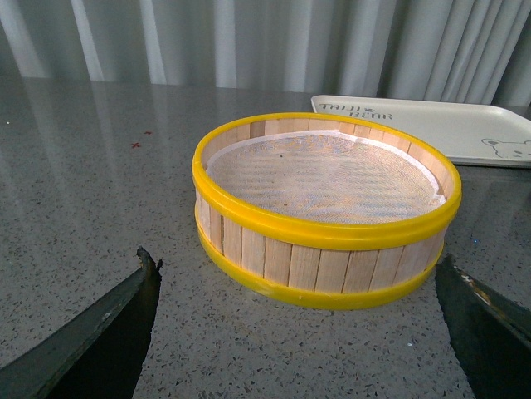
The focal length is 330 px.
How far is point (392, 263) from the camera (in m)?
0.210
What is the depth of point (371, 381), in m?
0.183
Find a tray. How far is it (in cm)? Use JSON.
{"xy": [474, 135], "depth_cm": 54.8}
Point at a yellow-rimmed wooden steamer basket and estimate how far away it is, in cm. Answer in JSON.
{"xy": [299, 261], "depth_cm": 20.6}
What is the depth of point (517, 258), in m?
0.282
